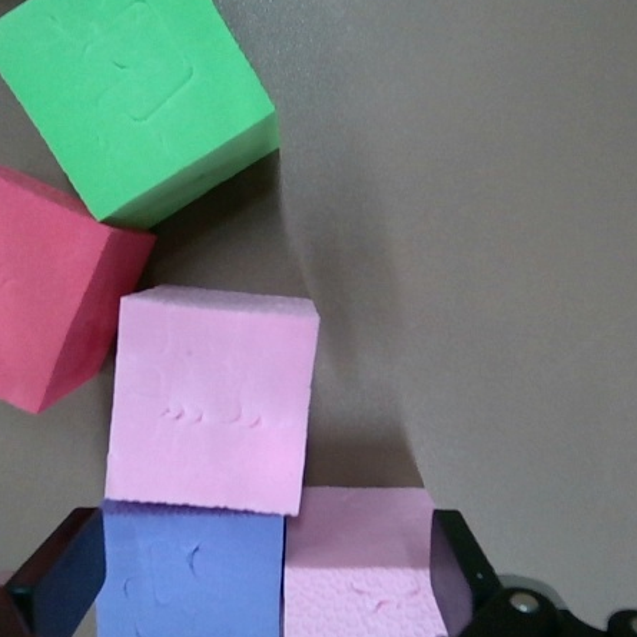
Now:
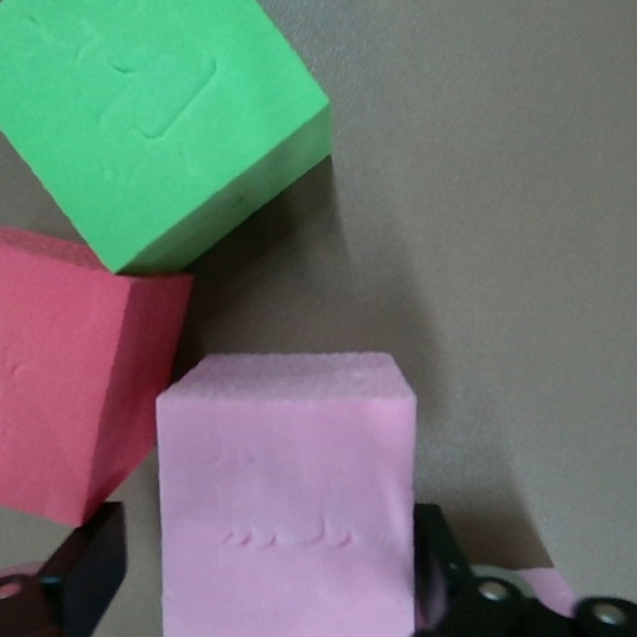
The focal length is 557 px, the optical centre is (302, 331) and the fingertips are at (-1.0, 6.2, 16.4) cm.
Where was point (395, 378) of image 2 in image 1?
[309, 309]
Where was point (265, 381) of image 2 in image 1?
[207, 301]
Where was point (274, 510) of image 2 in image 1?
[203, 394]
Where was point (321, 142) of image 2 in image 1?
[270, 138]
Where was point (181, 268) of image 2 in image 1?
[148, 226]
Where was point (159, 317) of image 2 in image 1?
[126, 263]
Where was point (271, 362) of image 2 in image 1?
[214, 293]
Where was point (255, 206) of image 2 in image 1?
[212, 185]
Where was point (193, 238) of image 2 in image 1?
[163, 202]
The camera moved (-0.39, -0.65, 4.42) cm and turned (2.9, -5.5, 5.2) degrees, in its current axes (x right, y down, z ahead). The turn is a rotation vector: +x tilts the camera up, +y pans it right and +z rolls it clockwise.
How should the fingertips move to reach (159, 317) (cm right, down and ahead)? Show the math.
Same point in image 1: (126, 263)
Lens distortion: small
Without the rotation = (126, 263) rotated by (-2.9, 5.5, -5.2) degrees = (180, 306)
Disparity in x = 180 - 159 = 21 px
Pixels from centre = 180 - 302 = -122 px
Depth = (focal length · move right - pixels from centre · move ahead) / disparity = (557 · (-0.39) - (-122) · 4.42) / 21 = (-217.23 - (-539.24)) / 21 = 322.01 / 21 = 15.3 cm
Right of the camera = (x - centre x) · depth / focal length = (159 - 302) · 15.3 / 557 = -3.9 cm
Down from the camera = (y - centre y) · depth / focal length = (317 - 331) · 15.3 / 557 = -0.4 cm
Offset = (right, down, depth) - fingertips = (-3.9, -0.4, 15.3) - (-1.0, 6.2, 16.4) = (-2.9, -6.6, -1.1) cm
Between the fingers? no
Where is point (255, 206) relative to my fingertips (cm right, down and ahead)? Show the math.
Same point in image 1: (212, 185)
Lens distortion: small, but there's too little parallax to triangulate reliably
Estimated depth ≈ 16.8 cm
Right of the camera = (x - centre x) · depth / focal length = (255 - 302) · 16.8 / 557 = -1.4 cm
Down from the camera = (y - centre y) · depth / focal length = (206 - 331) · 16.8 / 557 = -3.8 cm
Offset = (right, down, depth) - fingertips = (-1.4, -3.8, 16.8) - (-1.0, 6.2, 16.4) = (-0.4, -10.0, 0.4) cm
Between the fingers? no
